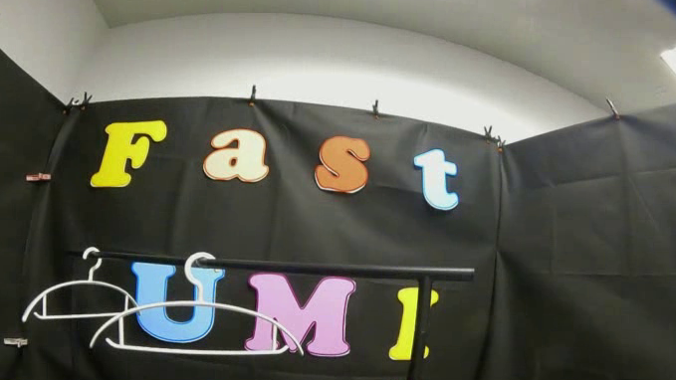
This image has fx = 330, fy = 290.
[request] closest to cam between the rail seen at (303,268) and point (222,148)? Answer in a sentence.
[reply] Comparing how far the rail seen at (303,268) and point (222,148) are from the camera, the nearer is the rail seen at (303,268).
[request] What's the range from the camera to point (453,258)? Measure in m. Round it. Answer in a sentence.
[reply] Along the camera's viewing axis, point (453,258) is 1.11 metres out.
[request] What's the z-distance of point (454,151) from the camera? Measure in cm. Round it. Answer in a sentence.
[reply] The range from the camera to point (454,151) is 134 centimetres.
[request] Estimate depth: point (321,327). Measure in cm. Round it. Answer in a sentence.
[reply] Measured from the camera, point (321,327) is 92 centimetres away.
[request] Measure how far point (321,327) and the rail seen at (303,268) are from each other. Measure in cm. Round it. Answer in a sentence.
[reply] distance from point (321,327) to the rail seen at (303,268) is roughly 64 centimetres
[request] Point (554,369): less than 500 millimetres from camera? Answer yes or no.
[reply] No
